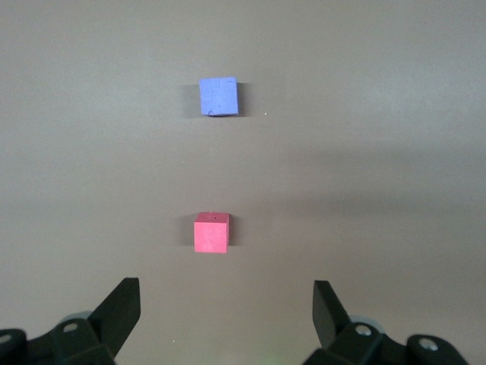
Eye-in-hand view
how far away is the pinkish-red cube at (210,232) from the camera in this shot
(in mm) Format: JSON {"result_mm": 541}
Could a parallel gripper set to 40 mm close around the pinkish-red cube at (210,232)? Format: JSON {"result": false}
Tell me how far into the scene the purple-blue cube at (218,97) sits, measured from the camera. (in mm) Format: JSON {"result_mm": 493}
